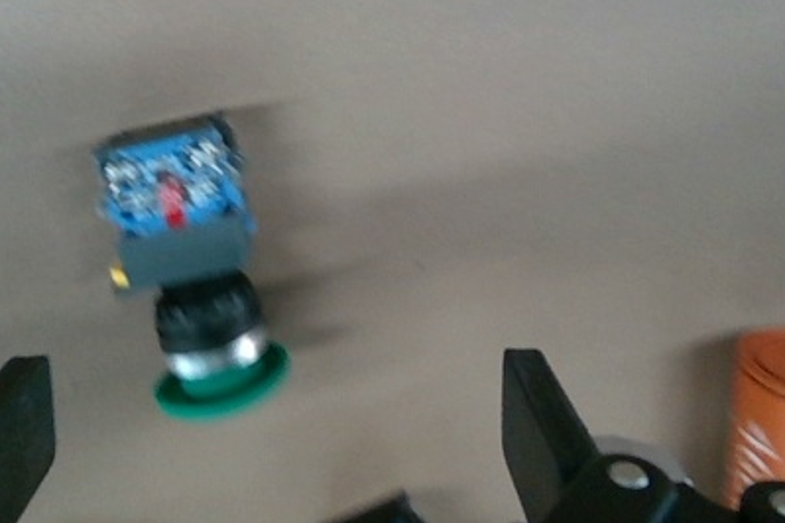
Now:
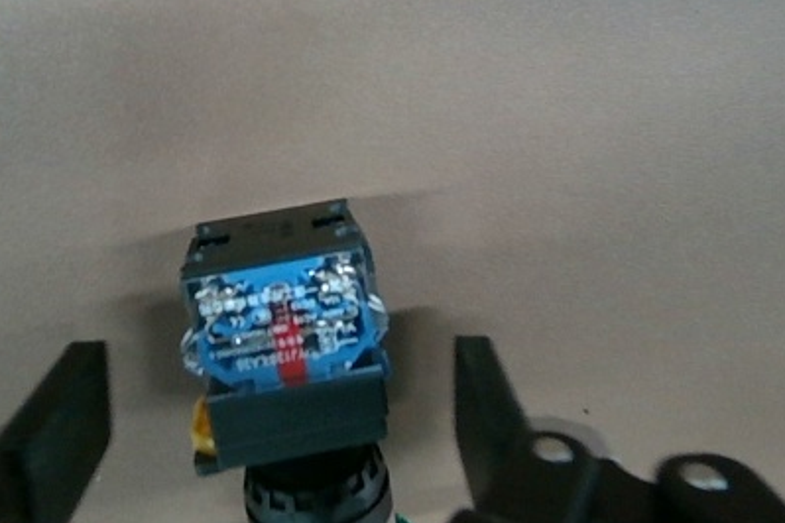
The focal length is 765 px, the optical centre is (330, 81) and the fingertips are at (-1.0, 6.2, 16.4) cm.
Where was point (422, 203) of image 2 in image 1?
[280, 109]
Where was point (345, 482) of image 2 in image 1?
[218, 299]
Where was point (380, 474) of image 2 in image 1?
[249, 297]
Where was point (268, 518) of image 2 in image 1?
[167, 327]
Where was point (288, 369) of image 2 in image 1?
[172, 219]
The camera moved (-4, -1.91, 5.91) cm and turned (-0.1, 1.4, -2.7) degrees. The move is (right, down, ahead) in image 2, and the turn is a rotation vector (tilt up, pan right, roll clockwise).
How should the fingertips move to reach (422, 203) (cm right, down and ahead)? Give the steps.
In image 1: (280, 109)
Lens distortion: small
Without the rotation = (280, 109) rotated by (0.1, -1.4, 2.7) degrees = (260, 105)
Parallax in x = 260 - 422 = -162 px
Pixels from centre = 260 - 330 = -70 px
Depth = (focal length * move right - pixels from centre * move ahead) / parallax = (765 * (-4) - (-70) * 5.91) / (-162) = (-3060 - (-413.7)) / (-162) = -2646.3 / (-162) = 16.3 cm
Right of the camera = (x - centre x) * depth / focal length = (422 - 330) * 16.3 / 765 = 2.0 cm
Down from the camera = (y - centre y) * depth / focal length = (203 - 81) * 16.3 / 765 = 2.6 cm
Offset = (right, down, depth) - fingertips = (2.0, 2.6, 16.3) - (-1.0, 6.2, 16.4) = (3.0, -3.6, -0.1) cm
Between the fingers? no
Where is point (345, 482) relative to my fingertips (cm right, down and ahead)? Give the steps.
In image 1: (218, 299)
Lens distortion: small
Without the rotation = (218, 299) rotated by (0.1, -1.4, 2.7) degrees = (189, 292)
Parallax in y = 292 - 482 = -190 px
Pixels from centre = 292 - 81 = 211 px
Depth = (focal length * move down - pixels from centre * move ahead) / parallax = (765 * (-1.91) - 211 * 5.91) / (-190) = (-1461.15 - 1247.01) / (-190) = -2708.16 / (-190) = 14.3 cm
Right of the camera = (x - centre x) * depth / focal length = (345 - 330) * 14.3 / 765 = 0.3 cm
Down from the camera = (y - centre y) * depth / focal length = (482 - 81) * 14.3 / 765 = 7.5 cm
Offset = (right, down, depth) - fingertips = (0.3, 7.5, 14.3) - (-1.0, 6.2, 16.4) = (1.3, 1.3, -2.1) cm
Between the fingers? maybe
